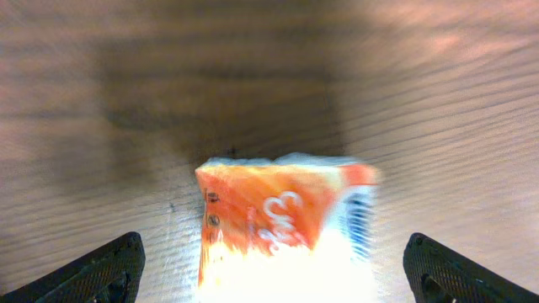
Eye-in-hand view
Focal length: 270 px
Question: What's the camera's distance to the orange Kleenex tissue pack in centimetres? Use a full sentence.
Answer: Along the camera's viewing axis, the orange Kleenex tissue pack is 8.9 cm out.

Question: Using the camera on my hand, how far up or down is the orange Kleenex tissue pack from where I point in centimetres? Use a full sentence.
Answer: In the gripper's frame, the orange Kleenex tissue pack sits relative to its pointing line, up or down, at 1.6 cm up.

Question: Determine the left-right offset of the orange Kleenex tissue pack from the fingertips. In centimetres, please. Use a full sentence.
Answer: The horizontal offset in the image from the tool tip to the orange Kleenex tissue pack is 0.7 cm to the right.

